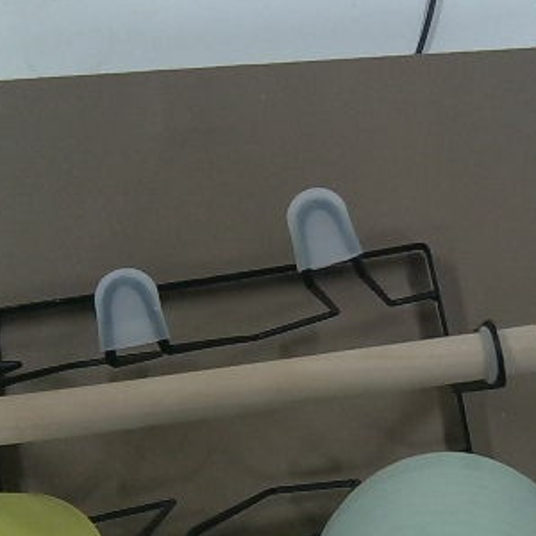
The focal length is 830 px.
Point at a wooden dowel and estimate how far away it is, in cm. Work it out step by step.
Location: (150, 401)
Edge pixels: (150, 377), (156, 426)
Size in pixels = sqrt((156 - 150)^2 + (426 - 377)^2) = 49 px
Real size: about 1.4 cm
Distance from the camera = focal length * real size / size in pixels = 830 * 1.4 / 49 = 23.7 cm
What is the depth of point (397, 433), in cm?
40.8
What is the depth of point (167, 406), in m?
0.23
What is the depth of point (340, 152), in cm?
42.8
